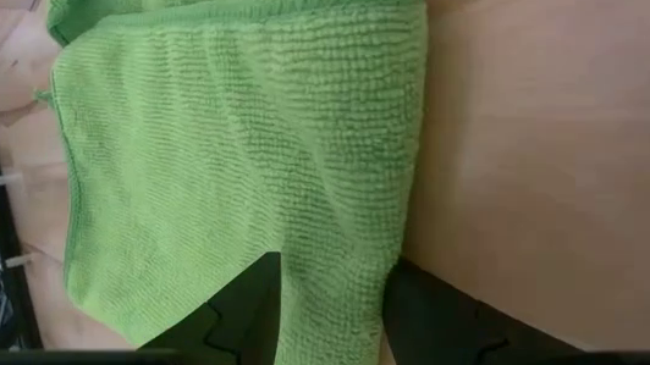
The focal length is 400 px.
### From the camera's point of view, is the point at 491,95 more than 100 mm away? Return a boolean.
false

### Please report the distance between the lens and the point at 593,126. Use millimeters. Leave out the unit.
76

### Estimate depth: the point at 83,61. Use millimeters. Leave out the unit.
175

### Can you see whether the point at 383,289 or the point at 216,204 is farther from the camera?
point at 216,204

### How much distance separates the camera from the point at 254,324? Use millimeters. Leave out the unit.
67

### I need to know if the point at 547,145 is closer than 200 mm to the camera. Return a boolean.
true

